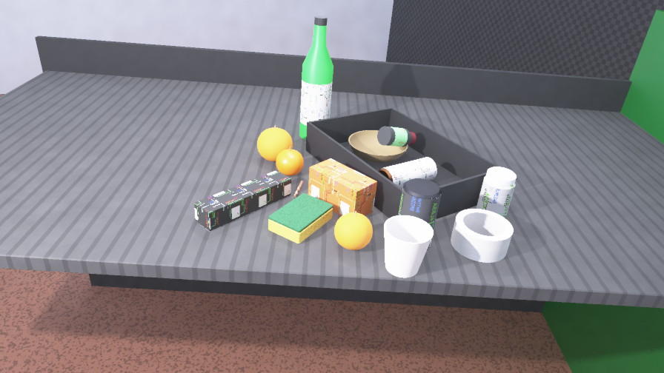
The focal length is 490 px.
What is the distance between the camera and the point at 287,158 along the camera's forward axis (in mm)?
1054

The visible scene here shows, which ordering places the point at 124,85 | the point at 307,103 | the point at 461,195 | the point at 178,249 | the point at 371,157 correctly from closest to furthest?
the point at 178,249
the point at 461,195
the point at 371,157
the point at 307,103
the point at 124,85

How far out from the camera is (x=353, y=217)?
84.7 cm

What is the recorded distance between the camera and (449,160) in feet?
3.775

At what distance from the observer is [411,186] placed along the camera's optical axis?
2.750 feet

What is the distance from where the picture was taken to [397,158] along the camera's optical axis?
3.770 feet

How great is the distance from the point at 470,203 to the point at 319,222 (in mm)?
333

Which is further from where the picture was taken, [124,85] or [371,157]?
[124,85]

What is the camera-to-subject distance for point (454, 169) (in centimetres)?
114.3

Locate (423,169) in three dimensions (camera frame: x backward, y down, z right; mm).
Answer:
(-1062, -36, 199)

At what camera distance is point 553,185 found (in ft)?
3.746

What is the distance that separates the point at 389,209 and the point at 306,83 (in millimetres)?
412

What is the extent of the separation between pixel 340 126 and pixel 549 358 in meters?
1.313

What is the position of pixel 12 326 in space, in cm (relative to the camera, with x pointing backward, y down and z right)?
(-181.2, 52.1, -118.3)

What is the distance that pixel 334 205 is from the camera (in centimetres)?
96.6

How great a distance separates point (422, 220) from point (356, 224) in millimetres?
112

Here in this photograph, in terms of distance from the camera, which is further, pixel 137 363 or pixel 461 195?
pixel 137 363
